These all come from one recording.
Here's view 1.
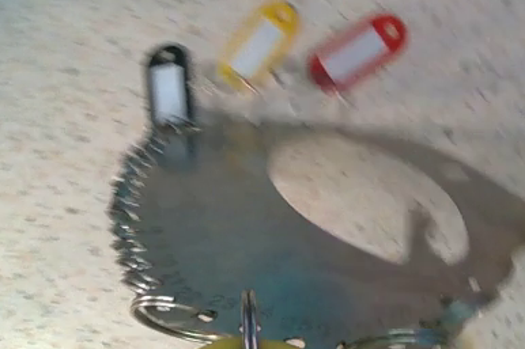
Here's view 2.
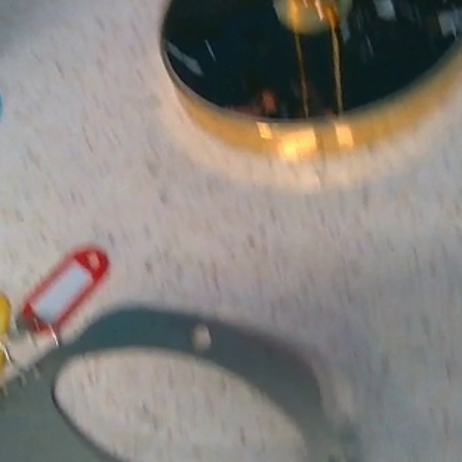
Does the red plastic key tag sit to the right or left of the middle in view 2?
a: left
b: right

a: left

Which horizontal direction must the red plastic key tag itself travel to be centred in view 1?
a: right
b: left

b: left

